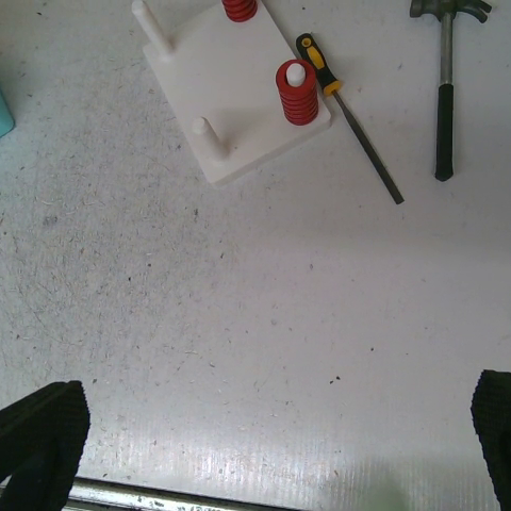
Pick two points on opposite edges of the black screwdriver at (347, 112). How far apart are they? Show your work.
Actual size: about 17.5 cm
Endpoints: (300, 35), (402, 202)
Apparent size = sqrt((402 - 300)^2 + (202 - 35)^2) = 196 px
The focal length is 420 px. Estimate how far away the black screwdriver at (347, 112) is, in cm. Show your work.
Distance from the camera = focal length * actual size / apparent size = 420 * 17.5 / 196 = 37.5 cm
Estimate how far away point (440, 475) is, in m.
0.304
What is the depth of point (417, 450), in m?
0.309
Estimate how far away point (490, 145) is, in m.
0.339
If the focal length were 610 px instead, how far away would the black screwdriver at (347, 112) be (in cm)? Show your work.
Distance from the camera = focal length * actual size / apparent size = 610 * 17.5 / 196 = 54.5 cm
